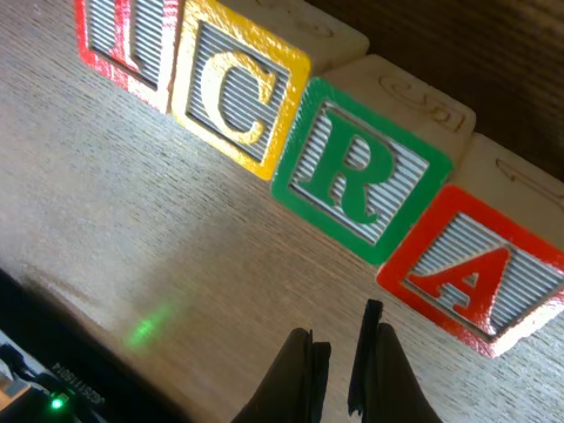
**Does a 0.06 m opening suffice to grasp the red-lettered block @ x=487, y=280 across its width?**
Yes.

